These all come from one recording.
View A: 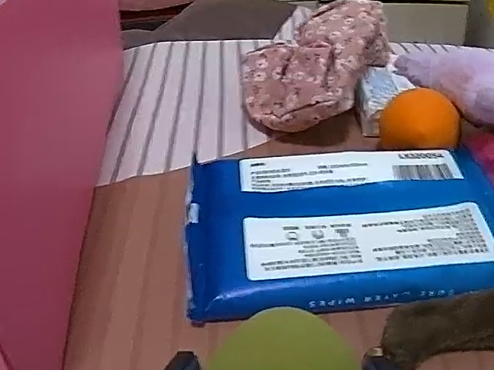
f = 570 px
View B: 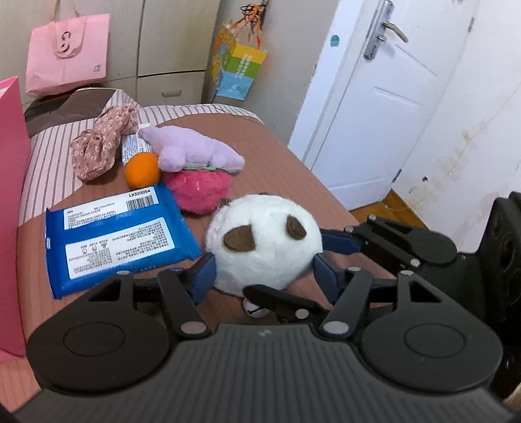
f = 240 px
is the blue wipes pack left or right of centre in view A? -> Right.
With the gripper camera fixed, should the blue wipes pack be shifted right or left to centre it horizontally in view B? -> Right.
